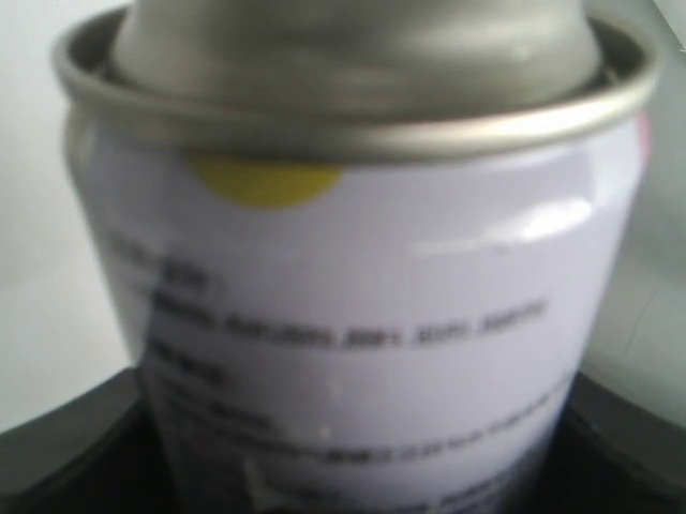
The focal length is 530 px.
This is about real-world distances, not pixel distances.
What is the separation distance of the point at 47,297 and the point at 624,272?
72.6 centimetres

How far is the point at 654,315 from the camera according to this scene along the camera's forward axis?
0.723 metres

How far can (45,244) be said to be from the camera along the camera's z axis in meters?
0.175

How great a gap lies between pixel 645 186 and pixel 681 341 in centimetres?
22.7

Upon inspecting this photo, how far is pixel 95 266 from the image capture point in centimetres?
18.7

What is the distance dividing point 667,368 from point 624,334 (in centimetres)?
7.1

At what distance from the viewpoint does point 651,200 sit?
66.0 cm

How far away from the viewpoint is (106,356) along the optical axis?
0.616ft

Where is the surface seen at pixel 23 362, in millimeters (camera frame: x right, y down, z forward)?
(-101, 40, 169)

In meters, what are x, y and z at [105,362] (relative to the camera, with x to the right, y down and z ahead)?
(-0.083, 0.045, 0.188)

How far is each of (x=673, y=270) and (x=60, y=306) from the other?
72.4 cm

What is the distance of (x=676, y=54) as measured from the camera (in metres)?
0.574

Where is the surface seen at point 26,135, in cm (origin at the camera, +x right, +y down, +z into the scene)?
(-10.1, -3.2, 17.1)

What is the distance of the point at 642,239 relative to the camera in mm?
688

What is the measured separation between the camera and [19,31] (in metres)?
0.169

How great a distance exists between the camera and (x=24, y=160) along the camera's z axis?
0.170 m
